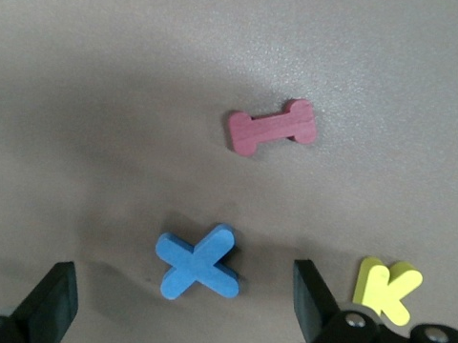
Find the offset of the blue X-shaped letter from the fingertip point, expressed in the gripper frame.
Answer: Right: 0.2 inches, up: 0.4 inches, back: 0.7 inches
